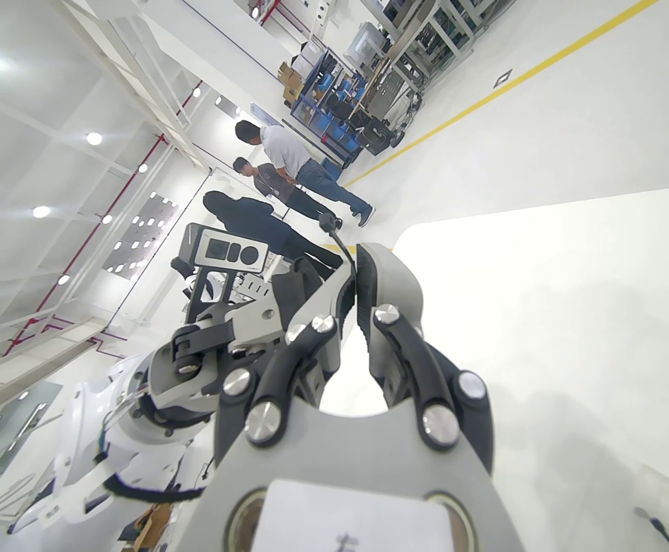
1. depth check: the point at 430,212 beyond the point at 516,23? Format: JSON
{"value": false}
2. depth check: the point at 383,159 beyond the point at 159,214? Format: JSON
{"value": false}
3. depth check: the point at 223,133 beyond the point at 549,397? Format: JSON
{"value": true}
4. Depth estimate for the point at 431,158, please. [m] Roughly is fine. Format: JSON
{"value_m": 2.3}
5. How far apart are the point at 431,158 and the point at 516,23 in real space, point to point? [m] Roughly is fine. Format: JSON
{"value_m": 1.5}
